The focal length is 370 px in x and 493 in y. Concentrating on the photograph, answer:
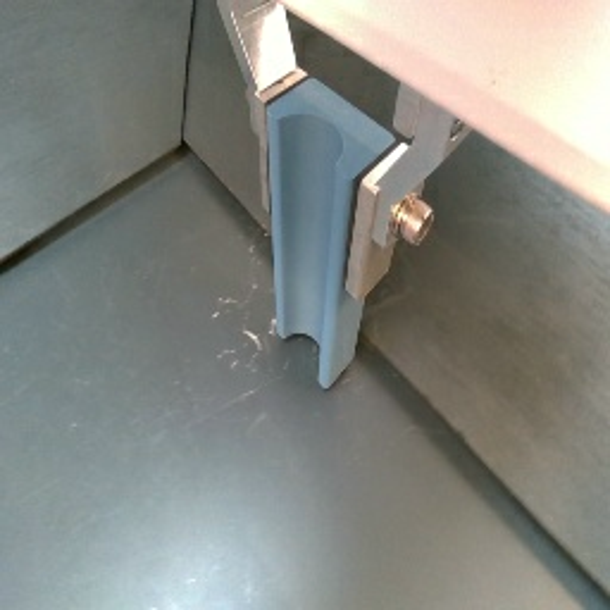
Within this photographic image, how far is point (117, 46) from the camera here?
246 mm

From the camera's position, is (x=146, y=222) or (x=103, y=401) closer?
(x=103, y=401)

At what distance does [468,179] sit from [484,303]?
1.74 inches

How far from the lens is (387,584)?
0.154 metres

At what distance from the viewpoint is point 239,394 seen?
19.2 cm

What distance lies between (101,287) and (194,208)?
0.231 ft

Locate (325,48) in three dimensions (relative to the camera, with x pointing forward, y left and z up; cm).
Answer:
(21.3, -1.6, 11.1)

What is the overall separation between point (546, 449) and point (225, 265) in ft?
0.589

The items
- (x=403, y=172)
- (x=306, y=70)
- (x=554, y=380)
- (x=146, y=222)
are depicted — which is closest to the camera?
(x=403, y=172)

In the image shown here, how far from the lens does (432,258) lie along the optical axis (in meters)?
0.180

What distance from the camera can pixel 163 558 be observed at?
0.157 metres

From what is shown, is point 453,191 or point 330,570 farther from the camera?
point 453,191

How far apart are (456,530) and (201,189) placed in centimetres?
21.8

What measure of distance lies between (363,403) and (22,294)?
0.667ft

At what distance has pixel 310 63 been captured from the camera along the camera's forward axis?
0.715ft

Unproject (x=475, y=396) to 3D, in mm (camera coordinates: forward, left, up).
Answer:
(169, -81, -30)

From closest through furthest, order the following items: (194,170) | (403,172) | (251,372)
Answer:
(403,172)
(251,372)
(194,170)

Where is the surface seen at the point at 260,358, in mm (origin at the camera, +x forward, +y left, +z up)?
(202, 20, -21)

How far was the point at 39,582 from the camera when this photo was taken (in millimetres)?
153

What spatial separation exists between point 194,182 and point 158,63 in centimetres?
6.7

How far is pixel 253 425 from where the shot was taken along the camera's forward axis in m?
0.185

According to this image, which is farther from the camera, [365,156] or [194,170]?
[194,170]

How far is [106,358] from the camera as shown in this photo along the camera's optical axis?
201 millimetres
